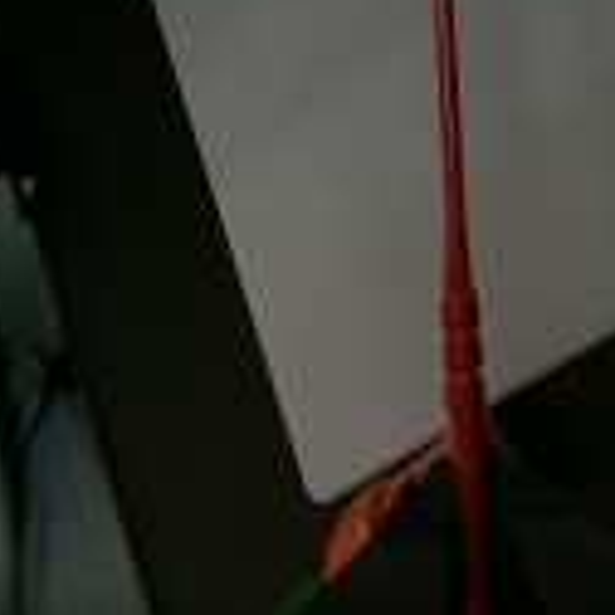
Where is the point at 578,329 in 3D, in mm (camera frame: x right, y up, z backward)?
(90, -5, -246)

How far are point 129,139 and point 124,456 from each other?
0.366ft

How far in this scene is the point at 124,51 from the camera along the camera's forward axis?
37.1 cm

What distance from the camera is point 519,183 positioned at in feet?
0.84

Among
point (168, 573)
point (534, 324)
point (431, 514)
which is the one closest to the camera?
point (431, 514)

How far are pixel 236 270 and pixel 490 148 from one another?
0.12 m

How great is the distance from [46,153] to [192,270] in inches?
4.14

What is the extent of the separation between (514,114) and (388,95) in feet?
0.17

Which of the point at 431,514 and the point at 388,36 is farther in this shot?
the point at 388,36

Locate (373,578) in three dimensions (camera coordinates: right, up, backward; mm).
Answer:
(8, -26, -95)

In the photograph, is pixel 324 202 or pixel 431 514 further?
pixel 324 202

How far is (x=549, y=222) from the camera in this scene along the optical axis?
9.88 inches

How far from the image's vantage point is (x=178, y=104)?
35.2cm

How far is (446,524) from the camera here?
10.9 cm

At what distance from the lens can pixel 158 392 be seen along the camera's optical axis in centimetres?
36.7

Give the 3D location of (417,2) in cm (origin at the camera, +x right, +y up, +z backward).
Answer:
(4.0, 8.2, -28.0)

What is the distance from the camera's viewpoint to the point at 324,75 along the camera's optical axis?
0.30 metres

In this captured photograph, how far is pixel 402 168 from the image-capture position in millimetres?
285

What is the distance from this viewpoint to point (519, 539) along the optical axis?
0.330 ft

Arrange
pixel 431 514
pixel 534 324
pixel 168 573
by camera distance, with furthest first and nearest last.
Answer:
pixel 168 573
pixel 534 324
pixel 431 514

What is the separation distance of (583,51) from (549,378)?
8.1 cm

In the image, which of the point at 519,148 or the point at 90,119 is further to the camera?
the point at 90,119

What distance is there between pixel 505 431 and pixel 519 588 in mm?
173
